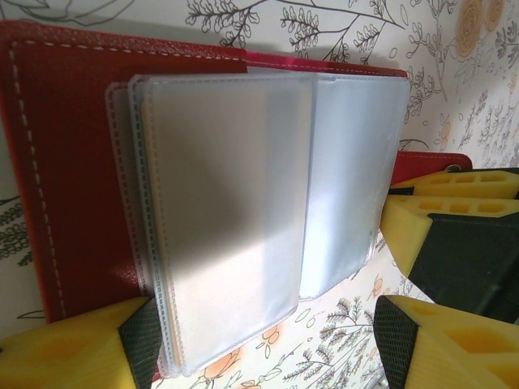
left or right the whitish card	left
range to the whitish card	9 cm
